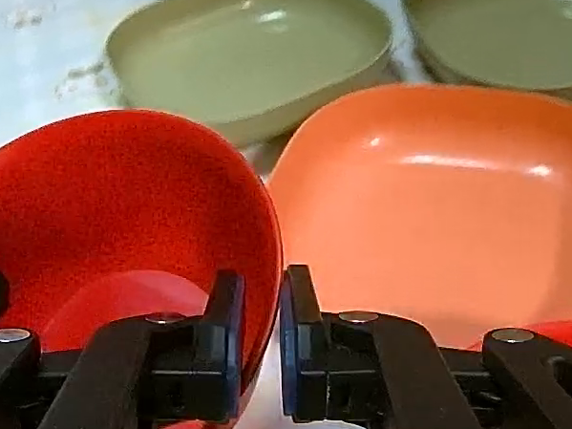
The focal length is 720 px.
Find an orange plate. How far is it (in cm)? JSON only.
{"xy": [455, 209], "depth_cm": 28.9}
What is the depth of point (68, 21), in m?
0.507
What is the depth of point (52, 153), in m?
0.185
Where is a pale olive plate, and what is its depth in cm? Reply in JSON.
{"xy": [243, 54], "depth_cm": 41.3}
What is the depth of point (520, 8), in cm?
40.5
